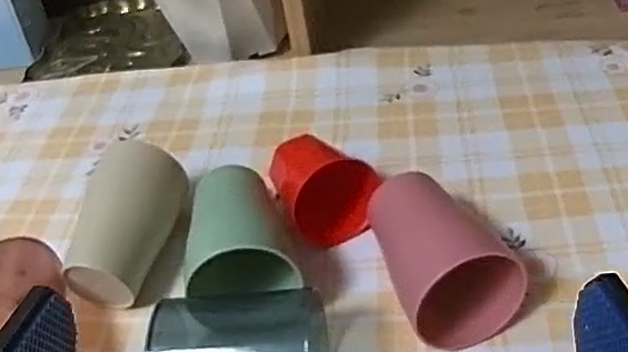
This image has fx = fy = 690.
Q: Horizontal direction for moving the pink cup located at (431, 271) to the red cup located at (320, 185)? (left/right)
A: Left
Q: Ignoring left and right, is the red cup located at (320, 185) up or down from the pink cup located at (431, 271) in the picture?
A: Up
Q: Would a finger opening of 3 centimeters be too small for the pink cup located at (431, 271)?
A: Yes
